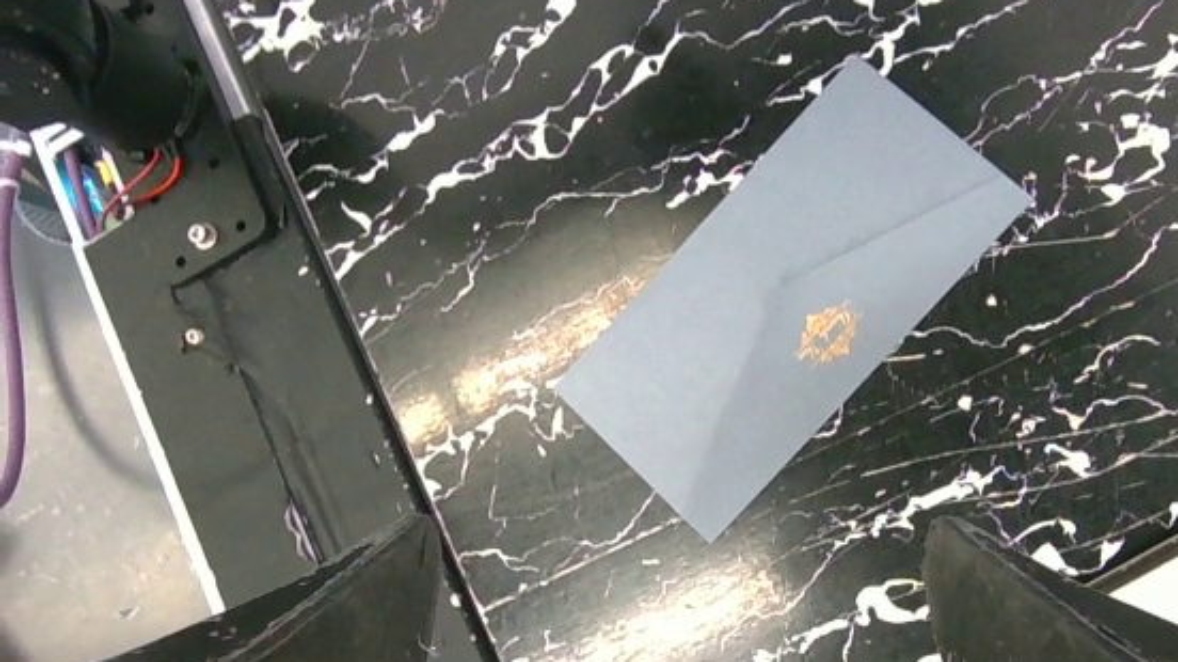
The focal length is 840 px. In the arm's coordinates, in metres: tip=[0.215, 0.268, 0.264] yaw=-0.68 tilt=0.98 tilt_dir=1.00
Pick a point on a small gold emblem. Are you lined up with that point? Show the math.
Small gold emblem: pixel (833, 329)
Spot straight below the gripper: (772, 520)
Error right in the image ~ 0.030 m
Error up in the image ~ 0.089 m
Image right, in the arm's axes = (cos(yaw), sin(yaw)) = (cos(-0.68), sin(-0.68)) = (0.778, -0.629)
Image up, in the arm's axes = (-sin(yaw), cos(yaw)) = (0.629, 0.778)
Move = error right * image right + error up * image up = 0.030 * (0.778, -0.629) + 0.089 * (0.629, 0.778) = (0.079, 0.050) m
Goal = tip + move = (0.215, 0.268) + (0.079, 0.050) = (0.294, 0.318) m
Length of the move = sqrt(0.079**2 + 0.050**2) = 0.093 m
Lined up (within 0.02 m)? 0.093 >= 0.02, so no
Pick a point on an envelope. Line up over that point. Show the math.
Envelope: pixel (869, 208)
Spot straight below the gripper: (772, 520)
Error right in the image ~ 0.049 m
Error up in the image ~ 0.146 m
Image right, in the arm's axes = (cos(yaw), sin(yaw)) = (cos(-0.68), sin(-0.68)) = (0.778, -0.629)
Image up, in the arm's axes = (-sin(yaw), cos(yaw)) = (0.629, 0.778)
Move = error right * image right + error up * image up = 0.049 * (0.778, -0.629) + 0.146 * (0.629, 0.778) = (0.130, 0.083) m
Goal = tip + move = (0.215, 0.268) + (0.130, 0.083) = (0.345, 0.351) m
Length of the move = sqrt(0.130**2 + 0.083**2) = 0.154 m
Lined up before the move (within 0.02 m)? 0.154 >= 0.02, so no
